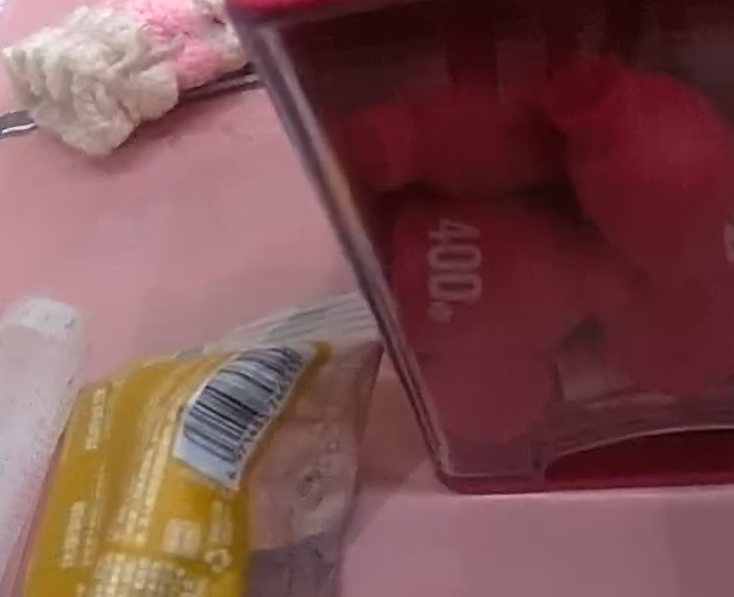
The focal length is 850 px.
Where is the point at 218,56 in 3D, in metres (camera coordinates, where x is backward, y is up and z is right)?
(-0.277, 0.082, -0.047)

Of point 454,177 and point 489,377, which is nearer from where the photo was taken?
point 454,177

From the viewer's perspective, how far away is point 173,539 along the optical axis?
0.122 m

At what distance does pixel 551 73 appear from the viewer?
0.104 metres

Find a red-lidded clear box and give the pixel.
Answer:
(661, 122)

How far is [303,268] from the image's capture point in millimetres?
231

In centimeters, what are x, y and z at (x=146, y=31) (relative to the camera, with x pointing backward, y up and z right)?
(-26.0, 8.7, -6.7)

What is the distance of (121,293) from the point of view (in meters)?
0.244

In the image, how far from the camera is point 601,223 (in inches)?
4.86

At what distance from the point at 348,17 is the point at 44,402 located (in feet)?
0.390

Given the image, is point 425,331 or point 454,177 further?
point 425,331

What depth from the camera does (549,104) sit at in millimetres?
108

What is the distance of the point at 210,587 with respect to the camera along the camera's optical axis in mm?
120

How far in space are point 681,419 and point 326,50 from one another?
97mm

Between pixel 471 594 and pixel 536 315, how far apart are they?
59 mm

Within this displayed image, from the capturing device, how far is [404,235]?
0.421 feet

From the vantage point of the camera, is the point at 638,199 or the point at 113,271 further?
the point at 113,271

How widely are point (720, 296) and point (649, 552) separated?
0.184ft
